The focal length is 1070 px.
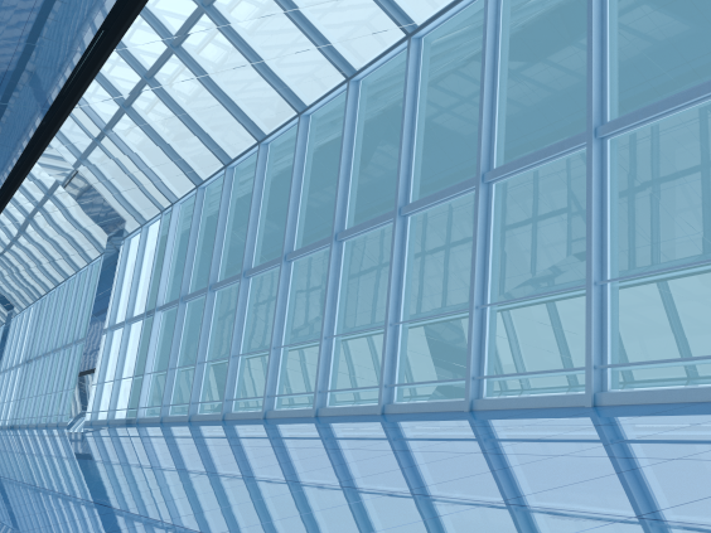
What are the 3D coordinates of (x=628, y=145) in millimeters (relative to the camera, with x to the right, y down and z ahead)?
(11832, -5224, 46939)

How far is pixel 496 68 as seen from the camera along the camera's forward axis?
1178cm

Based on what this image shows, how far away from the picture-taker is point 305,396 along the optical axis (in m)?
33.7

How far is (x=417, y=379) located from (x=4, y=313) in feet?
58.1

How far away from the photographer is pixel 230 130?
16.5m

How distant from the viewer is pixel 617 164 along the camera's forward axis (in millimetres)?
46263

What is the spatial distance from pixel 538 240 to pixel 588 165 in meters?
33.0

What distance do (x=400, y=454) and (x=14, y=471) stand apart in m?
7.07

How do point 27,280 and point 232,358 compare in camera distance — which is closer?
point 232,358

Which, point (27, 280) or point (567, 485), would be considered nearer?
point (567, 485)

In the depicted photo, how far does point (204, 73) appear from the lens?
38.4ft

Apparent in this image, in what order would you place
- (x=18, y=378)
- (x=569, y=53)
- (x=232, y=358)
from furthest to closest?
1. (x=569, y=53)
2. (x=18, y=378)
3. (x=232, y=358)

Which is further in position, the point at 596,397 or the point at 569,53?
the point at 569,53

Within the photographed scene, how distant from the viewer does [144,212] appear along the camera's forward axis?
24.1m

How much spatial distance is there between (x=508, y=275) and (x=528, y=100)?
27.2ft

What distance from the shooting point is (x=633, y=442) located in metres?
6.44

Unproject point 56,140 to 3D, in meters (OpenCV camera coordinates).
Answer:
(-3.54, -1.45, 12.56)

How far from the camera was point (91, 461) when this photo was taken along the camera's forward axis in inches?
510

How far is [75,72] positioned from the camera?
10.2 metres

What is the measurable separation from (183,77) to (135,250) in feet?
44.7

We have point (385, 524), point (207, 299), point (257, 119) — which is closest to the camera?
point (385, 524)

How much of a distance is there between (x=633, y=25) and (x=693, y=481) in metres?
47.3

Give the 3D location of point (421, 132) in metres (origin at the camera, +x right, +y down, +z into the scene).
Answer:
(2.52, -5.01, 40.74)
